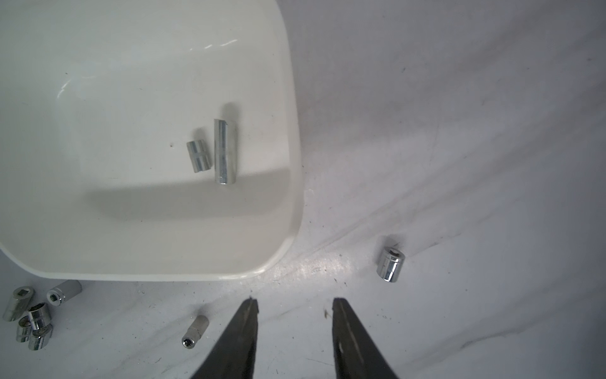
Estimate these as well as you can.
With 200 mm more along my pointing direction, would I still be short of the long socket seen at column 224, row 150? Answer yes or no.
No.

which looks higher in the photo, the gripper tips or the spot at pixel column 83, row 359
In the photo, the gripper tips appear higher than the spot at pixel column 83, row 359.

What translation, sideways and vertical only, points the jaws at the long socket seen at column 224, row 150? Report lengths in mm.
59 mm left and 38 mm up in the gripper's frame.

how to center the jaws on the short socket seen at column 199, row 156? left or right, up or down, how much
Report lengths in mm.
That's 85 mm left and 29 mm up.

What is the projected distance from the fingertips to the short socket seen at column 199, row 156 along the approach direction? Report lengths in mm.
114 mm in the pointing direction.

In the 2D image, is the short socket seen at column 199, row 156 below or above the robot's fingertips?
The short socket seen at column 199, row 156 appears above the robot's fingertips in the 2D image.

